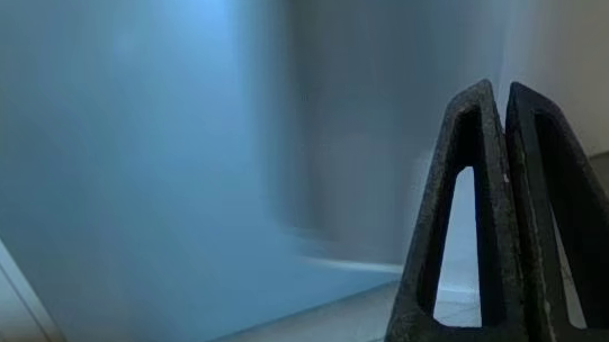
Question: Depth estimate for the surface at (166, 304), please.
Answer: About 105.3 centimetres.

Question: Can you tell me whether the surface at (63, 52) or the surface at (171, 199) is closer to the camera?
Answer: The surface at (63, 52).

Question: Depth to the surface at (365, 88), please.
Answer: About 85.2 centimetres.

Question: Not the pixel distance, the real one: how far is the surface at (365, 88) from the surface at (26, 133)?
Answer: About 35.1 centimetres.

